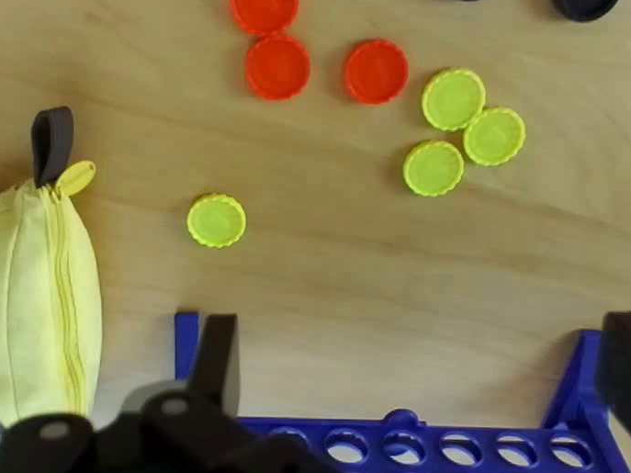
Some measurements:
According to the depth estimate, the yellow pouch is 345 mm from the camera.
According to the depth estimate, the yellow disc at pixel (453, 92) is 337 mm from the camera.
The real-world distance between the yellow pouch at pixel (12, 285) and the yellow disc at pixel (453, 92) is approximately 244 mm.
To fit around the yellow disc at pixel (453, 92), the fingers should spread 32 mm.
